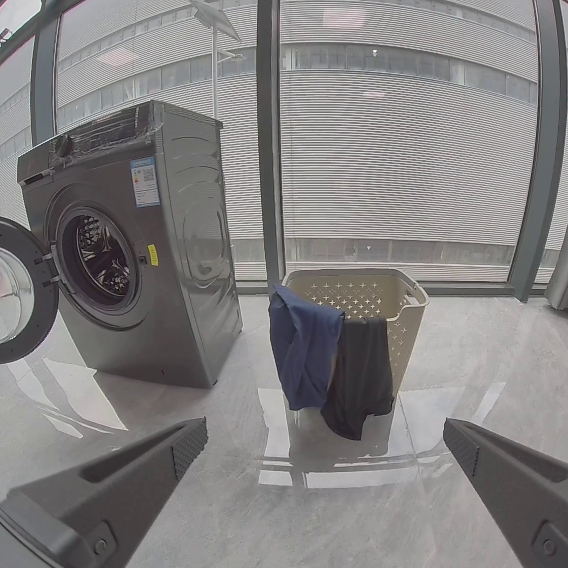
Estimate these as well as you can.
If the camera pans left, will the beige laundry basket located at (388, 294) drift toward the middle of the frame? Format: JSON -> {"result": "no"}
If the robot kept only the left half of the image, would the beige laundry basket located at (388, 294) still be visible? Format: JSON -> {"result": "no"}
